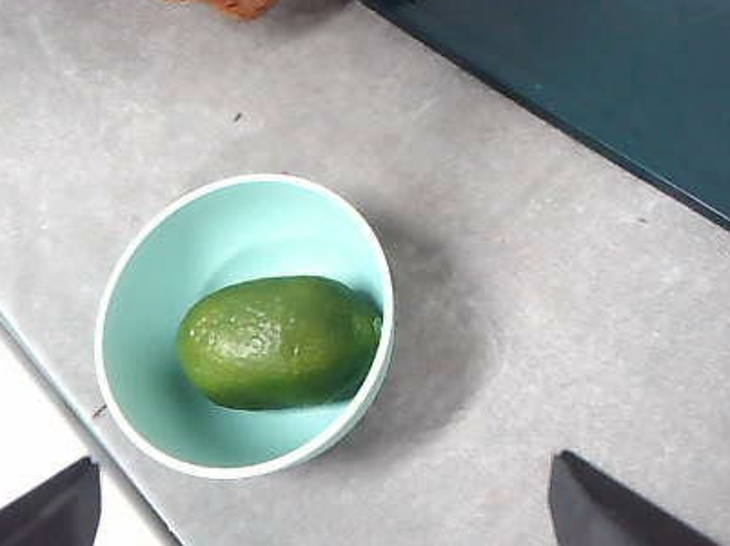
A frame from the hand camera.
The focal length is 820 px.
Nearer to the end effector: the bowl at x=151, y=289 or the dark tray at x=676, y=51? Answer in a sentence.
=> Of the two candidates, the dark tray at x=676, y=51 and the bowl at x=151, y=289, the one nearest the TCP is the bowl.
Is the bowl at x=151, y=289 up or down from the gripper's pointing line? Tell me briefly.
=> You'd move down.
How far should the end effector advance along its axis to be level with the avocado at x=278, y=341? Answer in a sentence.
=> The avocado at x=278, y=341 lies ahead of the gripper tips, along the gripper axis, by 17.1 cm.
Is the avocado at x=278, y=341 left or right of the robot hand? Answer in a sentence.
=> Relative to my fingers, the avocado at x=278, y=341 is on my left.
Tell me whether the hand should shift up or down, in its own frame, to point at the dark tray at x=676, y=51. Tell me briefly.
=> Shift up.
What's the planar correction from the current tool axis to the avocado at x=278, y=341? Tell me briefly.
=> You'd move 1.8 cm left and 5.7 cm down.
